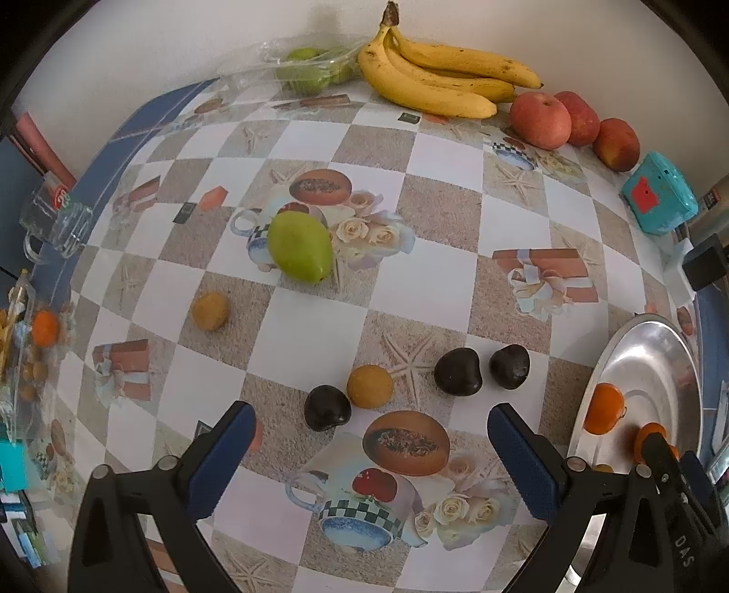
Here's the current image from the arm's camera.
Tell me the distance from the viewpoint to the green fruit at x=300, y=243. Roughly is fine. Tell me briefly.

Its depth is about 16 cm.

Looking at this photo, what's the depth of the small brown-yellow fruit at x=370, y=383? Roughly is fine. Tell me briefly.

About 15 cm from the camera.

